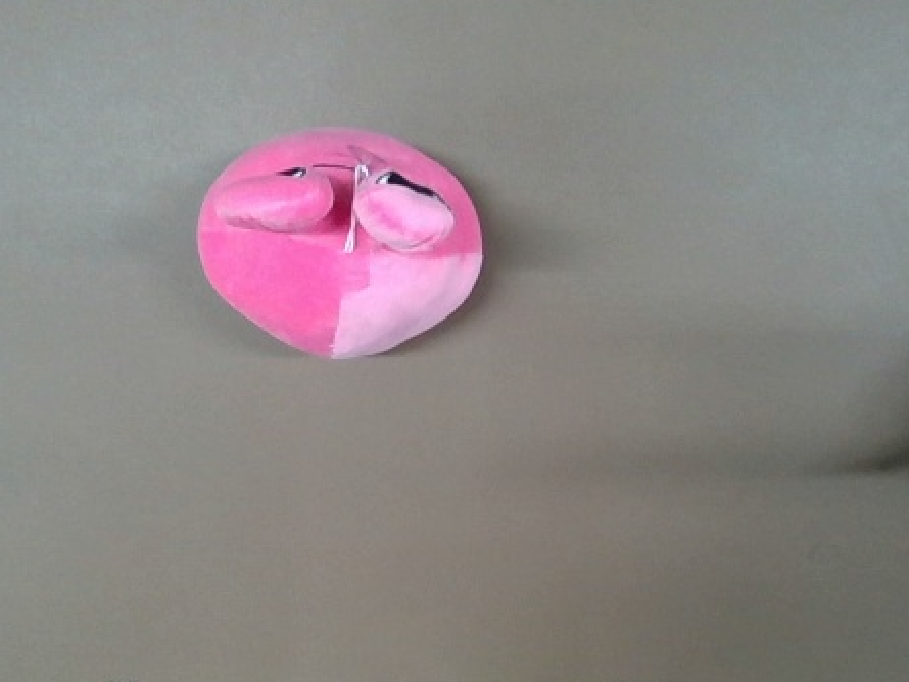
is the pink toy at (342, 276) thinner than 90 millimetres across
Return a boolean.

false

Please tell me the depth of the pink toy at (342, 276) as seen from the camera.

~46.3 centimetres

